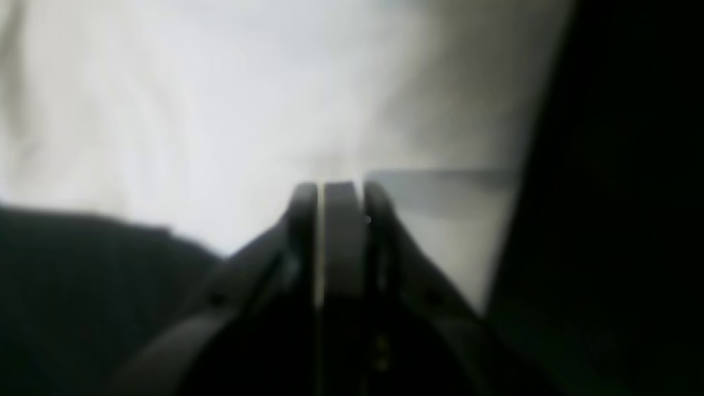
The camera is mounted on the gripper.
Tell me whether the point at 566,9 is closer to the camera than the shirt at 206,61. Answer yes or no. yes
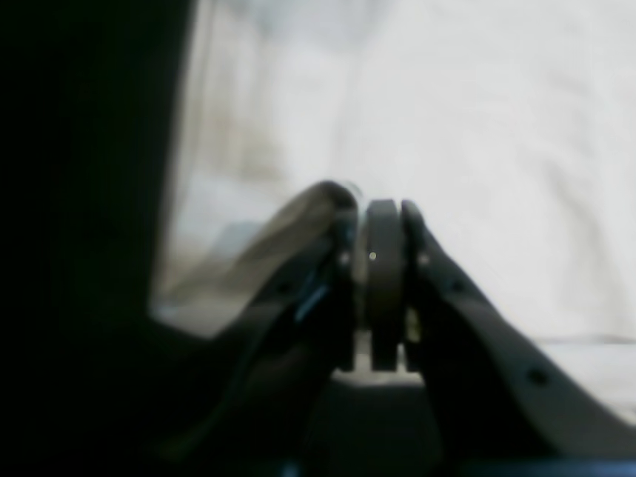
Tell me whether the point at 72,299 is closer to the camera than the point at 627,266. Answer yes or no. yes
